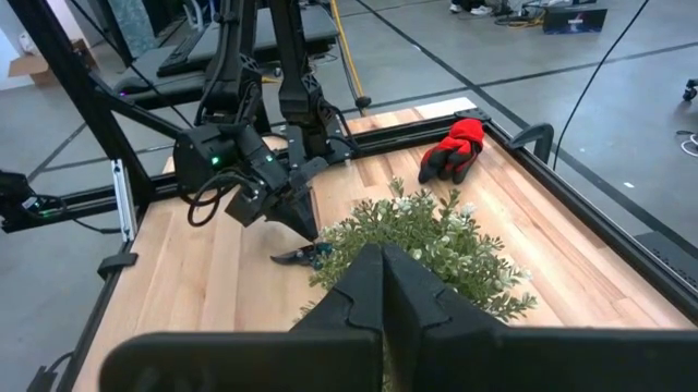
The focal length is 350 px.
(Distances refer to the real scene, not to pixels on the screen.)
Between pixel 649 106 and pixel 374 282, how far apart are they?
10.546ft

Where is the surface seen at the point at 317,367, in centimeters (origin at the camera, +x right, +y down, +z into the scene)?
(-0.3, 1.7, 3.5)

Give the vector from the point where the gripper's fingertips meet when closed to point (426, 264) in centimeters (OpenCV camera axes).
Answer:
(4.7, 2.8, 14.2)

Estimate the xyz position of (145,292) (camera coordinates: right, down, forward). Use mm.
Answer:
(-304, 144, 534)

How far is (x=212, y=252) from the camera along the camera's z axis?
1.911 ft

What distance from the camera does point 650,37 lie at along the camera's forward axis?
3.33 meters

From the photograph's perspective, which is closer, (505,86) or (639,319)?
(639,319)

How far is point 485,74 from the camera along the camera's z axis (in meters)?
3.18

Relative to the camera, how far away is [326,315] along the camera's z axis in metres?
0.06

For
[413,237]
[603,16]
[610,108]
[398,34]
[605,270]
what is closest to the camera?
[413,237]

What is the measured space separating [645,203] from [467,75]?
6.256 feet

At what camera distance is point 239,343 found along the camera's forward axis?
0.113 feet

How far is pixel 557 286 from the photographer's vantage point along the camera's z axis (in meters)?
0.45

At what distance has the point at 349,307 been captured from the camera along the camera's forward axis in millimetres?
65

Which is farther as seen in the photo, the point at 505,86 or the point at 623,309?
the point at 505,86

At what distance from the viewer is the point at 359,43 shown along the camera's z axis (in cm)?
439.4

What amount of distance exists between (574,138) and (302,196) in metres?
2.33

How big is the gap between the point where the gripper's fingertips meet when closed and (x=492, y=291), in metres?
0.20

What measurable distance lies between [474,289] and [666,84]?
341.2cm

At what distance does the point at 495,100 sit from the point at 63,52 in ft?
9.20

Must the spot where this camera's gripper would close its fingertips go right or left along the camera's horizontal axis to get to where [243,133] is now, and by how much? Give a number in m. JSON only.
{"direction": "left", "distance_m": 0.153}

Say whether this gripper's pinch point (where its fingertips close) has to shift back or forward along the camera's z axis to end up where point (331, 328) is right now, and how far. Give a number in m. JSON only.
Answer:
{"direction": "back", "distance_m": 0.051}

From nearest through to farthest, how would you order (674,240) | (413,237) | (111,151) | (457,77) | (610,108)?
(413,237) → (111,151) → (674,240) → (610,108) → (457,77)

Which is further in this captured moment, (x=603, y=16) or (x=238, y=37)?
(x=603, y=16)

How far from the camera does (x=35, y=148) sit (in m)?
3.11

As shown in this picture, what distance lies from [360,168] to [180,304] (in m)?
0.40

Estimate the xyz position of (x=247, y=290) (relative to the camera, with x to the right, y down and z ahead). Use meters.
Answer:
(-0.143, 0.134, 0.512)
